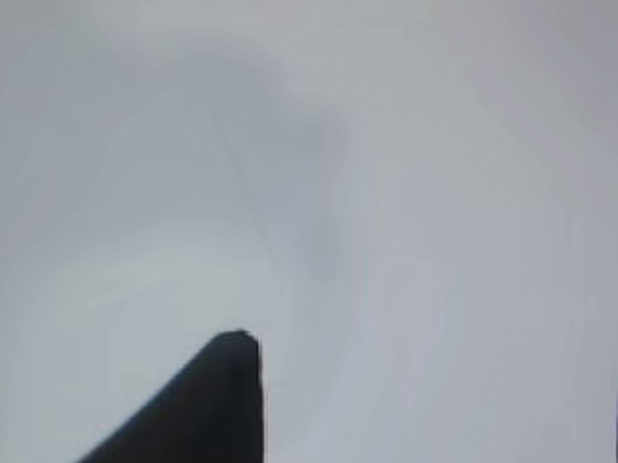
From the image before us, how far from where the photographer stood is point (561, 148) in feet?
1.09

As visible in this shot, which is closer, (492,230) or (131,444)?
(131,444)

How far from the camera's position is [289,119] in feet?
1.14

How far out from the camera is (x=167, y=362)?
359 millimetres

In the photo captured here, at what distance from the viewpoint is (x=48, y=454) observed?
0.37m

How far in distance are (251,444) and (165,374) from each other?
0.818ft

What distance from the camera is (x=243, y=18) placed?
346 mm

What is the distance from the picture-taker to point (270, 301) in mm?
352

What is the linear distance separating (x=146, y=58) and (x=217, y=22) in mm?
29

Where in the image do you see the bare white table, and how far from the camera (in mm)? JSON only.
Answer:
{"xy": [444, 102], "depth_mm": 337}

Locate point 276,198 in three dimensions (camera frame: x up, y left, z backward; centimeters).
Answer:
(1.2, 1.2, -34.9)

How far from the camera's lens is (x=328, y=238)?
34.7cm

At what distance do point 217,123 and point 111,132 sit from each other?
3.9cm

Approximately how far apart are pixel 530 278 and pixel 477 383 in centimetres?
4.3

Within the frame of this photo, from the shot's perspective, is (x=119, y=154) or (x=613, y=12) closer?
(x=613, y=12)

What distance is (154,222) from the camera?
356 millimetres

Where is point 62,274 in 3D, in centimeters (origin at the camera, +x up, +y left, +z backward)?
(-1.5, 8.9, -36.3)

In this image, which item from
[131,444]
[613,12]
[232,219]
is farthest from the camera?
[232,219]
